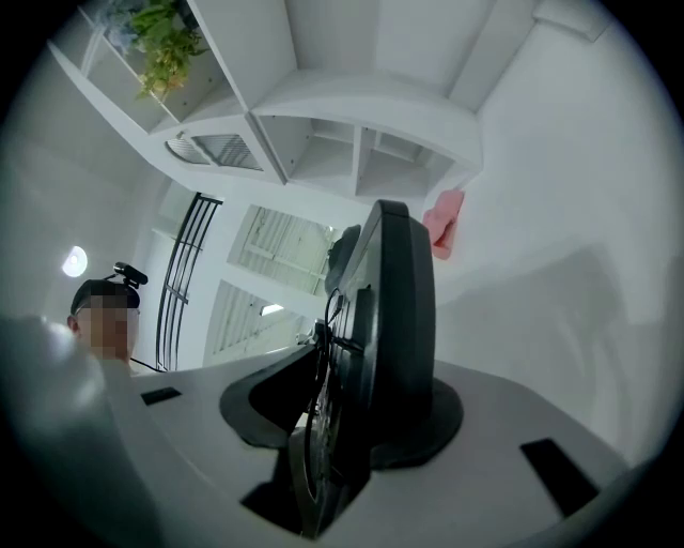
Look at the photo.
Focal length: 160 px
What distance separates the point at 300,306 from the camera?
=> approximately 1.710m
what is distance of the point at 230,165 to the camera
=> approximately 0.487m
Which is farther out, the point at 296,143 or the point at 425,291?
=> the point at 296,143
